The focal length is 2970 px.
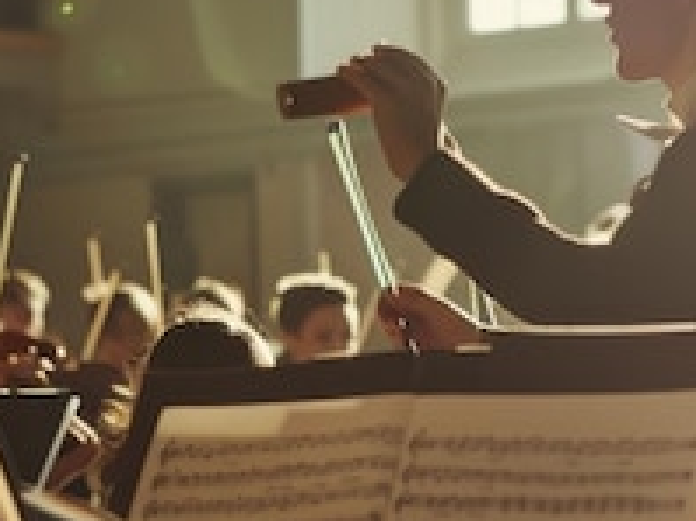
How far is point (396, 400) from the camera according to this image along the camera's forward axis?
2472 millimetres

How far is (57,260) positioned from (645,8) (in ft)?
45.4

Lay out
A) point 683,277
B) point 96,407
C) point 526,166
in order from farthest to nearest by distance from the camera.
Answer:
point 526,166, point 96,407, point 683,277

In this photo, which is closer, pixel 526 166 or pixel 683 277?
pixel 683 277

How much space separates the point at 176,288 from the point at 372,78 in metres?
13.1

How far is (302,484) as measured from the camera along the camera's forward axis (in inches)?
99.4

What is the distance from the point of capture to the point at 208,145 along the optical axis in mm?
15813

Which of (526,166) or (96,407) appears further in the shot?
(526,166)

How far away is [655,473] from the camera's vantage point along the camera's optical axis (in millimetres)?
2348

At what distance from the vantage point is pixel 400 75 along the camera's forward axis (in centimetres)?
274

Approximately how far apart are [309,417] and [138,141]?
13.6 metres

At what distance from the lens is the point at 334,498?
2490mm

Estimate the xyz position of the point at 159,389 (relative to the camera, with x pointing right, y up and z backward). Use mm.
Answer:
(-171, -117, -2682)

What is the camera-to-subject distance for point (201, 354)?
4726 mm

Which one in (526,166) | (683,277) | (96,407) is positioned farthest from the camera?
(526,166)

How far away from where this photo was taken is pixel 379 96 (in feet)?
8.99

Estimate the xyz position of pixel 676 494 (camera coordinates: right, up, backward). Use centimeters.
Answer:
(26, -18, -233)

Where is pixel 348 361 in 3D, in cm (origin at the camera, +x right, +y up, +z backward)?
(0, -9, -251)

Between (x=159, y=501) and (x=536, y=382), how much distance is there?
1.26ft

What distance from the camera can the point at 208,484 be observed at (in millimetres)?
2590

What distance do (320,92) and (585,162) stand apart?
11.7 meters

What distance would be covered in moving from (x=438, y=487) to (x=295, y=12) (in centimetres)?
1285
